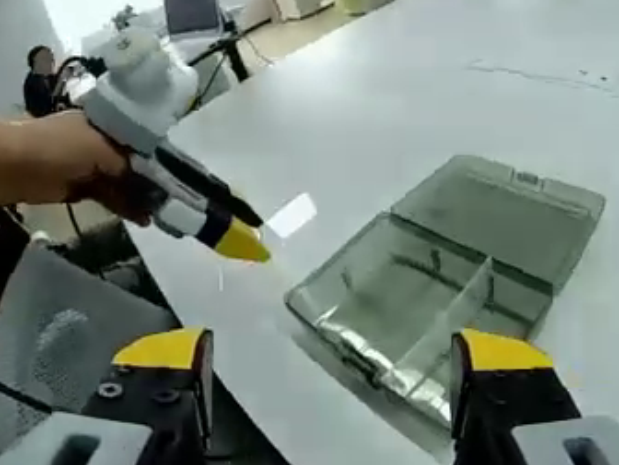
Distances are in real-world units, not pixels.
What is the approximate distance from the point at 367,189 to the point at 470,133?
149 mm

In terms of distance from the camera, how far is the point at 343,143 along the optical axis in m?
0.517

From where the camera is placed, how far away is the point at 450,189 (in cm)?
34.7

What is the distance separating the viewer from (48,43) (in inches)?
117.77

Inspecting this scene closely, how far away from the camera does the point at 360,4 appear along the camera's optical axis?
3.469m

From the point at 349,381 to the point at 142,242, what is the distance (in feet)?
1.146

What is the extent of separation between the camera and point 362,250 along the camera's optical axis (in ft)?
1.067

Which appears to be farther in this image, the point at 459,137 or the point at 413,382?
the point at 459,137

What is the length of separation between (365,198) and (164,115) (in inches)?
9.60

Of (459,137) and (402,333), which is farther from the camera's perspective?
(459,137)

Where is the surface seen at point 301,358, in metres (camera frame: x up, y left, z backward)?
(-0.103, 0.007, -0.305)

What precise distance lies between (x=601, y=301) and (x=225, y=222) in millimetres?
295

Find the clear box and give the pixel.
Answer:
(444,275)

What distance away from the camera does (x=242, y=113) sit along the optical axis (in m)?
0.709

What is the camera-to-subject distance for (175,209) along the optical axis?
0.853ft

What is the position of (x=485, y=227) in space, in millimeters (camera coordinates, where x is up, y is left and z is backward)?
(0, -145, -299)

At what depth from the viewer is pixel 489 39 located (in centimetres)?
61.9

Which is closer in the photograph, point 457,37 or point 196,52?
point 457,37
